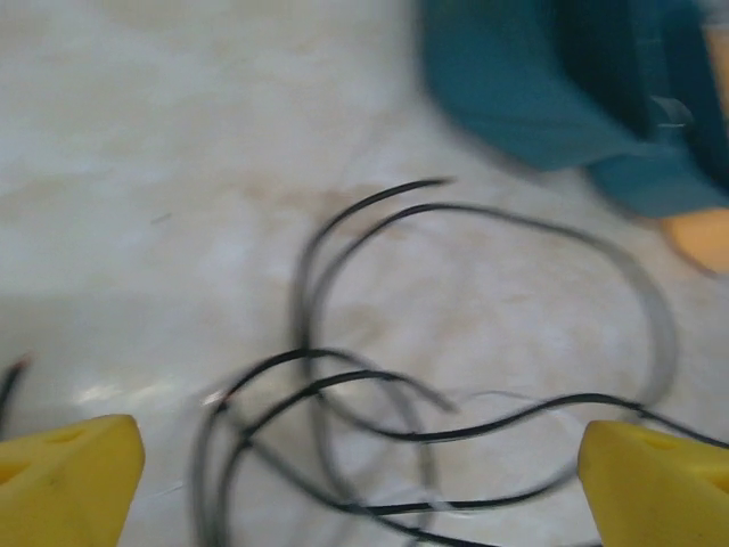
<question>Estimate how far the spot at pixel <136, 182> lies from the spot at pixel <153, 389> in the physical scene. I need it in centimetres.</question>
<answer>About 6.6cm, straight-line.</answer>
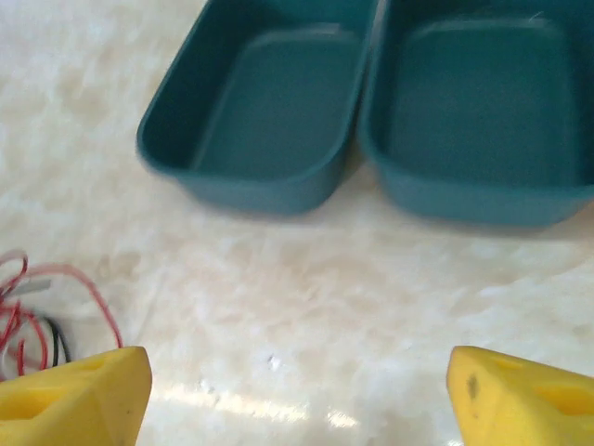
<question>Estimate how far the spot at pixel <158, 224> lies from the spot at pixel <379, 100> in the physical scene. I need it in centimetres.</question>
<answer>About 21.1cm, straight-line.</answer>
